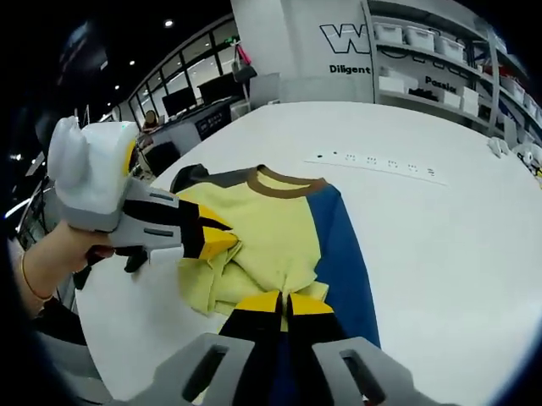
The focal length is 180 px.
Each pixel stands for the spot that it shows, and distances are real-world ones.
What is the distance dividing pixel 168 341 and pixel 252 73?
8.459 ft

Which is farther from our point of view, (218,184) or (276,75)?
(276,75)

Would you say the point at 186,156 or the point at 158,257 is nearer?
the point at 158,257

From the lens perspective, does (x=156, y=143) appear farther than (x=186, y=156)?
Yes

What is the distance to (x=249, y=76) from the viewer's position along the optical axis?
1.797 m

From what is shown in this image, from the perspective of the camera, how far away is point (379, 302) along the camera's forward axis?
0.134 m

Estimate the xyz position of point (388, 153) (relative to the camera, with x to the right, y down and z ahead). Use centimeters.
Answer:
(22.1, -12.2, 30.8)

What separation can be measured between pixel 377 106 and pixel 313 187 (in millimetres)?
675

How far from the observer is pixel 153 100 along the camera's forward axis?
3.424m

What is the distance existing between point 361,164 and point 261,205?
0.194 m

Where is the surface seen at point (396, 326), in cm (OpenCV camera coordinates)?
(10.5, 10.4, 11.2)

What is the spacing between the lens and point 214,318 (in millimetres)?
151

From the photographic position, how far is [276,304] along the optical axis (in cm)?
9.3

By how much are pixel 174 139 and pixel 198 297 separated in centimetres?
237.7

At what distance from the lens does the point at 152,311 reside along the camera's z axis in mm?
159

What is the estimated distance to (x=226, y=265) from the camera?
176mm

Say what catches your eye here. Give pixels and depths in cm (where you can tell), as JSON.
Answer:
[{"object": "table", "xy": [440, 254]}, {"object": "collar", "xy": [284, 183], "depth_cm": 28.5}, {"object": "blue template", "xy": [344, 271], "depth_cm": 16.0}, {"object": "garment", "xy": [271, 228], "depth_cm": 21.2}, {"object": "white power strip", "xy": [376, 166], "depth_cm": 28.4}]

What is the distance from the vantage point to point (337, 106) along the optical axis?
629 mm
